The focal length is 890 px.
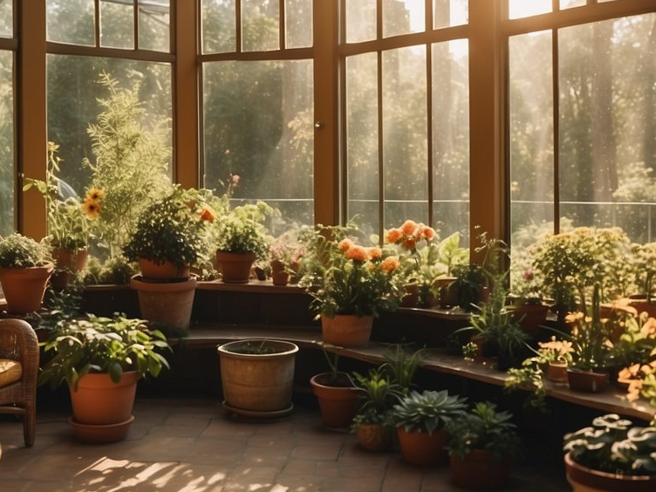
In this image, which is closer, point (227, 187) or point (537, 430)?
point (537, 430)

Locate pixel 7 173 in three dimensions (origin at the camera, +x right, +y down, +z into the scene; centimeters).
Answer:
(-236, -54, 644)

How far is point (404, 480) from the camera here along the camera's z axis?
15.4 feet

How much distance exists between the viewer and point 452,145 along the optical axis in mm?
6163

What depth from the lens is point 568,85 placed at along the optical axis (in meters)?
5.56

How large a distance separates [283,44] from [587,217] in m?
2.80

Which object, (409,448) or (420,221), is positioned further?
(420,221)

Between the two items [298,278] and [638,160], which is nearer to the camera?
[638,160]

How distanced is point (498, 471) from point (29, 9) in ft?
15.1

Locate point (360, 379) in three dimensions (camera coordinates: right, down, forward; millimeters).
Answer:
(191, 788, 5316)

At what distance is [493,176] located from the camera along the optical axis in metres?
5.86

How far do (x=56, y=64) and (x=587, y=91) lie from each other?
385 centimetres

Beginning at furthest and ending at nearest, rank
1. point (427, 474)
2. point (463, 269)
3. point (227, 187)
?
1. point (227, 187)
2. point (463, 269)
3. point (427, 474)

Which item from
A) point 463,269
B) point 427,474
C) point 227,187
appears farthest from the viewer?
point 227,187

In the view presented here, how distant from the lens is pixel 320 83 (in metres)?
6.79

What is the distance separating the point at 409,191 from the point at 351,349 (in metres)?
1.30

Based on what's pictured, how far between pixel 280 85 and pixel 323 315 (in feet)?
6.78

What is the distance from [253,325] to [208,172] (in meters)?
1.36

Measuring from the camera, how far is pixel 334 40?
6.74m

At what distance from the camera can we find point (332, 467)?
16.0ft

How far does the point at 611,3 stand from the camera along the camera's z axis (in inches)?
208

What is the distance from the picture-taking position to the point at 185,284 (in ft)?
20.5

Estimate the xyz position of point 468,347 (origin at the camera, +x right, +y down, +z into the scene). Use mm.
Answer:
(833, 607, 5396)
